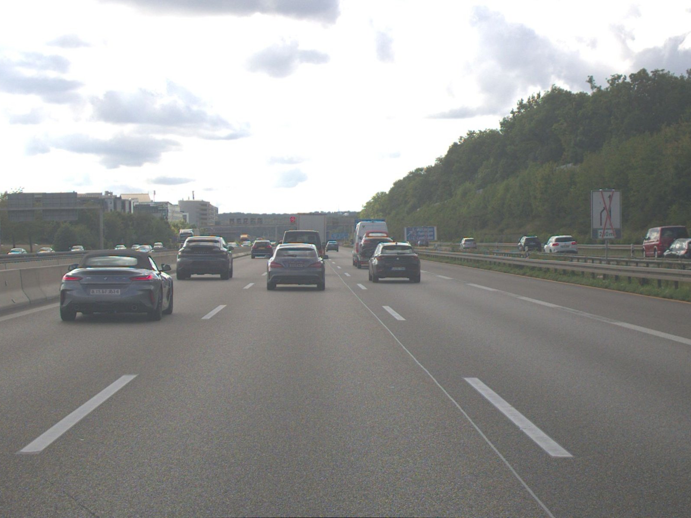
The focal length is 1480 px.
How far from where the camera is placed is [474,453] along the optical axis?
35.2 feet

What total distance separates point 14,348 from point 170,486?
11.6 meters

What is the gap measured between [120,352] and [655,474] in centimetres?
1101

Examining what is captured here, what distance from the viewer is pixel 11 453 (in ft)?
34.7

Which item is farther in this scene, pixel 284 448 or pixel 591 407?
pixel 591 407

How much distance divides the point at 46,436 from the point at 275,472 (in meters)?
2.48

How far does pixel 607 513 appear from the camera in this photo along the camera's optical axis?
8.37m

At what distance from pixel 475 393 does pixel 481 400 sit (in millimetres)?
682

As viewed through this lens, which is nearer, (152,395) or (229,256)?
(152,395)

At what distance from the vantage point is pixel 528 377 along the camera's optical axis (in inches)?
654

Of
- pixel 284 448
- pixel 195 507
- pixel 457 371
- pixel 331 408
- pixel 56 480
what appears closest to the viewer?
pixel 195 507

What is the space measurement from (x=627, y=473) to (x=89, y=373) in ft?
27.4

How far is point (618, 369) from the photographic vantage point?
58.2 ft

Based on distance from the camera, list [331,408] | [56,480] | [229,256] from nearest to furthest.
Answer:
[56,480], [331,408], [229,256]

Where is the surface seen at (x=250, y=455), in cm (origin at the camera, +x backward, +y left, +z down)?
(-1050, 68, 138)

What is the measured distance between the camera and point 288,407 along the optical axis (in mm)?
13482

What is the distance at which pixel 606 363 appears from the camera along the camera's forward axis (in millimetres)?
18465

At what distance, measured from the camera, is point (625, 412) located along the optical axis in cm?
1328

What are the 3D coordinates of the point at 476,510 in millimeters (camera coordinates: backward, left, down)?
(-8462, -748, 1426)

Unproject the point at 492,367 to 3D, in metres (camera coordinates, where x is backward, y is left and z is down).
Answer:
(-17.76, -1.76, 1.30)

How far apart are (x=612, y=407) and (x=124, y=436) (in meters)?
4.82

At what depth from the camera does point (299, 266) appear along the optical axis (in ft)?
141

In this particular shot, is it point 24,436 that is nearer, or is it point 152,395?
point 24,436
